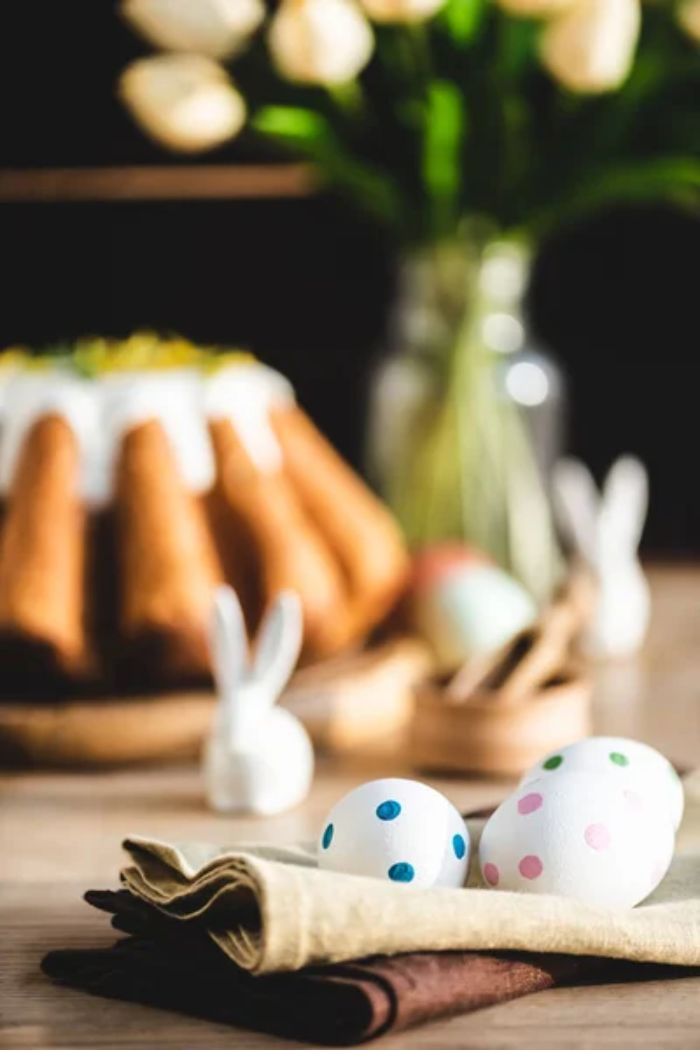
Can you see whether the brown fabric napkin at 294,996 or the small bowl is farther from the camera?
a) the small bowl
b) the brown fabric napkin
a) the small bowl
What would you say the width of the glass vase is?
a) 174 millimetres
b) 96 millimetres
b) 96 millimetres
Would the speckled egg at 578,842 make it through a 60 millimetres-wide passage?
a) Yes
b) No
a) Yes
Which of the glass vase and the small bowl is the physically bigger object?
a) the glass vase
b) the small bowl
a) the glass vase
Give me a length estimate for the white ceramic bunny figurine at 252,713.
a) 84 millimetres
b) 177 millimetres
a) 84 millimetres
Actual length of the speckled egg at 578,842, please.
a) 6 millimetres
b) 27 millimetres
c) 56 millimetres
d) 13 millimetres
c) 56 millimetres
